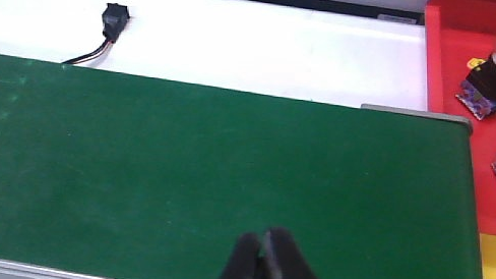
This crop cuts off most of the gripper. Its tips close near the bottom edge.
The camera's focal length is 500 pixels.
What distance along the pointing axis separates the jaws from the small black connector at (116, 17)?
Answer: About 39.1 cm along the axis.
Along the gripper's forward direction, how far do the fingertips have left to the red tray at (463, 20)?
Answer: 40.1 cm ahead.
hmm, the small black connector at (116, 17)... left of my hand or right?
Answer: My answer: left.
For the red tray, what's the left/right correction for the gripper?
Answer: That's 19.3 cm right.
